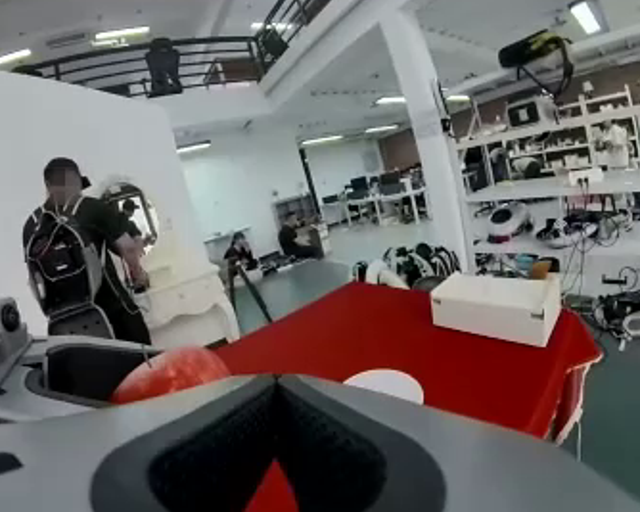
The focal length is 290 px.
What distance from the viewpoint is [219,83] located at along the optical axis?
3717 mm

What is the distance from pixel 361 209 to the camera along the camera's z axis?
21.585ft

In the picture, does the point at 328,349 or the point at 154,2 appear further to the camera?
the point at 154,2

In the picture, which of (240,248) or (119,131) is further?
(240,248)

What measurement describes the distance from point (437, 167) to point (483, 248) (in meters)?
0.76

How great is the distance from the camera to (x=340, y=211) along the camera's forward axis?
20.694 ft

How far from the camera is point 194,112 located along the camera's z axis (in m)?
3.33

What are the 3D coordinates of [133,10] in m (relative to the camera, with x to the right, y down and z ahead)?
(-3.709, -5.052, 4.027)

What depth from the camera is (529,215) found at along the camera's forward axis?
7.322 ft

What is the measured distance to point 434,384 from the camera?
484 millimetres

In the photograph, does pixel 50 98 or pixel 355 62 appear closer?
pixel 50 98

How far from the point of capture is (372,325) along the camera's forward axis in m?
0.74

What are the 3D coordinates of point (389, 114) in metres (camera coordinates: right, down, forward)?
(1.638, -3.184, 6.114)

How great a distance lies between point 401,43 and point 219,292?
242.4cm

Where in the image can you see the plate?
(386, 386)

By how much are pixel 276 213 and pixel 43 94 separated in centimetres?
403.6

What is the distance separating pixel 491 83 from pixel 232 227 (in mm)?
4219

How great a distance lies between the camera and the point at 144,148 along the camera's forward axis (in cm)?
191.1
